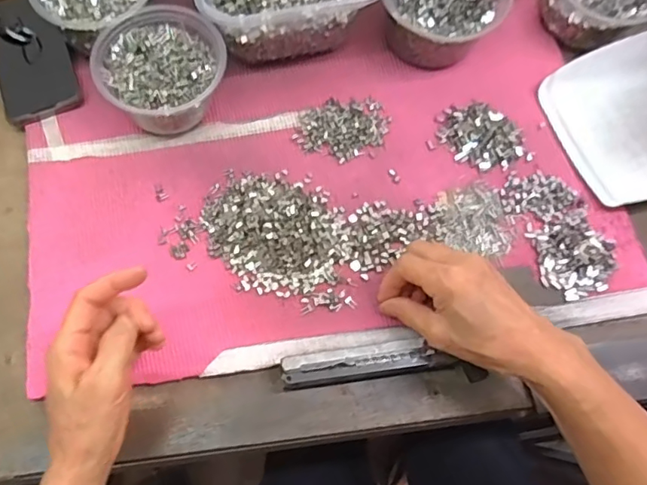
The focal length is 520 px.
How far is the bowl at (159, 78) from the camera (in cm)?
48.1
